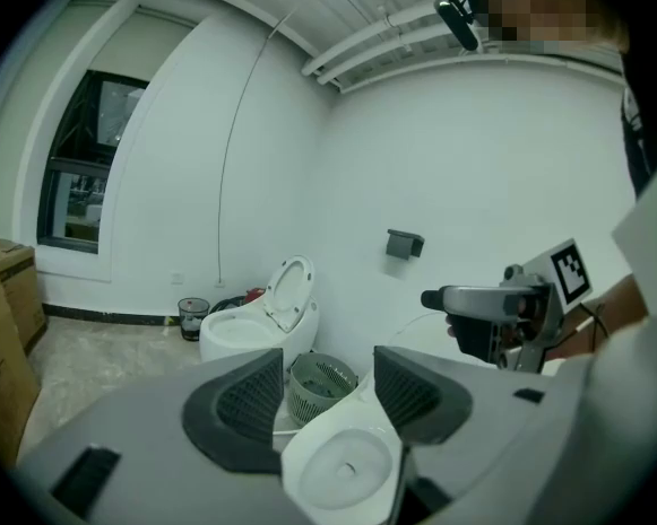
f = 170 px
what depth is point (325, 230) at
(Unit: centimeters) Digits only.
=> 135.0
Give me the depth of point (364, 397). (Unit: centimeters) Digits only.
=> 53.8
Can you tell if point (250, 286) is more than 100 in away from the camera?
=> No
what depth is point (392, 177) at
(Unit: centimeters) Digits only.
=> 98.5
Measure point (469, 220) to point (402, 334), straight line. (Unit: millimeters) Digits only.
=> 636
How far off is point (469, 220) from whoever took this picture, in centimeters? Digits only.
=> 67.5
